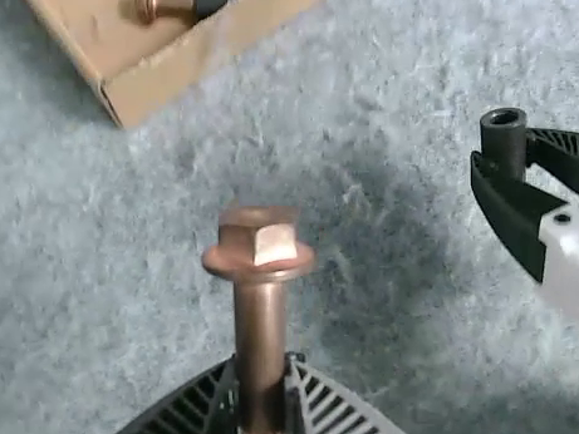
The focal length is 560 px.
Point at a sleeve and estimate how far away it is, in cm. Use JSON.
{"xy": [501, 132], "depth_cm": 23.2}
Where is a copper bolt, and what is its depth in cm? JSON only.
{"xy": [260, 325], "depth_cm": 11.6}
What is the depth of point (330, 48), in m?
0.320
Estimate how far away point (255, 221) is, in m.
0.115
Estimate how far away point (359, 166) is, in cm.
30.8
